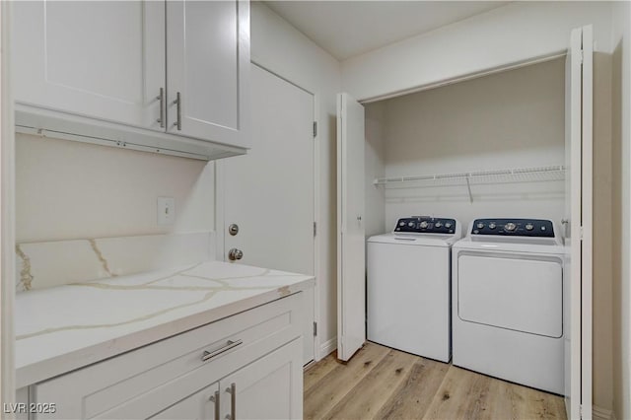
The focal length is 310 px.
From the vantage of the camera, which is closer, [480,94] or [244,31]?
[244,31]

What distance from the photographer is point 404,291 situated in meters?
2.50

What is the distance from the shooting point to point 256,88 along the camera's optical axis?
185 cm

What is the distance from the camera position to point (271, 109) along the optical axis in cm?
197

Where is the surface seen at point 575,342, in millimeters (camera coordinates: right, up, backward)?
(1223, -624, -1469)

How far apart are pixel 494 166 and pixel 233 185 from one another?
7.29 feet

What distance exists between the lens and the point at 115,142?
1175 mm

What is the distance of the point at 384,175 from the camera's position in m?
3.22

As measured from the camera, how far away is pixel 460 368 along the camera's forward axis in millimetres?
2244

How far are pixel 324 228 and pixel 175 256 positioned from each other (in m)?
1.23

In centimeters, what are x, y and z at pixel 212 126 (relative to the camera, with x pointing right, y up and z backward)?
(-40, 32, -121)

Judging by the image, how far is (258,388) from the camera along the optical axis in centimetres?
100

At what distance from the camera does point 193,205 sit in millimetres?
1521

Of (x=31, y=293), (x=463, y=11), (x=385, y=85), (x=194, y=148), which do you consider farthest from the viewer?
(x=385, y=85)

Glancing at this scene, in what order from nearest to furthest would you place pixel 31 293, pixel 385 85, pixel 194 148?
pixel 31 293 < pixel 194 148 < pixel 385 85

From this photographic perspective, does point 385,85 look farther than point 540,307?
Yes

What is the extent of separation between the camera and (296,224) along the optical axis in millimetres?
2150

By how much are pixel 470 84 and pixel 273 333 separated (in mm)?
2774

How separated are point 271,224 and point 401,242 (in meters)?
1.13

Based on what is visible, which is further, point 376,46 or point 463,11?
point 376,46

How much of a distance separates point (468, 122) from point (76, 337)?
3.05m

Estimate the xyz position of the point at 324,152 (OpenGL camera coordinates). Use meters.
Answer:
(0.07, 0.45, -2.41)

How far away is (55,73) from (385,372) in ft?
7.75
